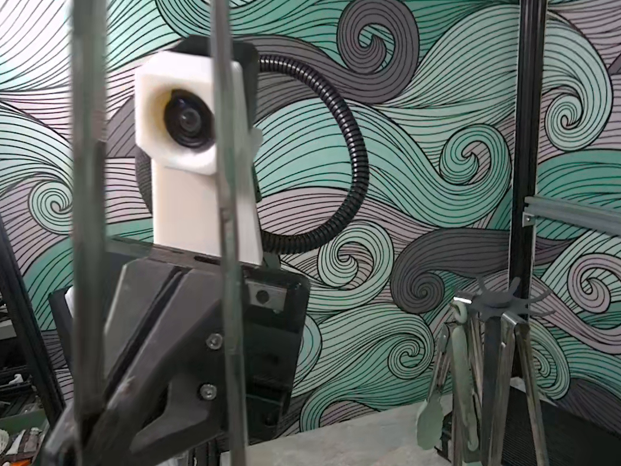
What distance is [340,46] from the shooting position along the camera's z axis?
0.775 m

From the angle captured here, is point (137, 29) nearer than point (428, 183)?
Yes

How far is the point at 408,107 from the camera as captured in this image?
83.6cm

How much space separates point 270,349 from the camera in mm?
180

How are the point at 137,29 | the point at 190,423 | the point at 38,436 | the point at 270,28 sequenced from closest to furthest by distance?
the point at 190,423 → the point at 137,29 → the point at 270,28 → the point at 38,436

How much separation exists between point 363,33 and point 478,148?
327 mm

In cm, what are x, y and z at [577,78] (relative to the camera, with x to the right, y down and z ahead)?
(46.1, -24.7, 79.2)

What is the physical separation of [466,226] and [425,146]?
19.6 centimetres

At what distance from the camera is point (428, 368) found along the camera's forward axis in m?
0.980

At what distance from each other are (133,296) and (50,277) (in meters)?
0.717

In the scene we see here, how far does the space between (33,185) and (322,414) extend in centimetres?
75.8

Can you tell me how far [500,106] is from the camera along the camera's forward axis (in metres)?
0.887

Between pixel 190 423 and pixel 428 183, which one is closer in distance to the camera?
pixel 190 423

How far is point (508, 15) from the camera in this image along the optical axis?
0.853 m

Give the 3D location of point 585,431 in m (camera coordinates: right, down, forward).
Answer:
(0.472, 0.327, 0.729)

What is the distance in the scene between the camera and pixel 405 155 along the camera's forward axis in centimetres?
85.4

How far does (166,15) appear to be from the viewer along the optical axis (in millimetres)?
679

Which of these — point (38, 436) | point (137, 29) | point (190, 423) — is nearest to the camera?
point (190, 423)

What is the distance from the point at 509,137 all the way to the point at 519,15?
0.693 ft

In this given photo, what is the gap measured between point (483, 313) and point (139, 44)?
65.0cm

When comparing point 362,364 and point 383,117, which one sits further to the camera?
point 362,364

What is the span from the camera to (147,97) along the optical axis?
0.483 feet

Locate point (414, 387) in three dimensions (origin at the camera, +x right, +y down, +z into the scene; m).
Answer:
(0.247, 0.356, 0.981)
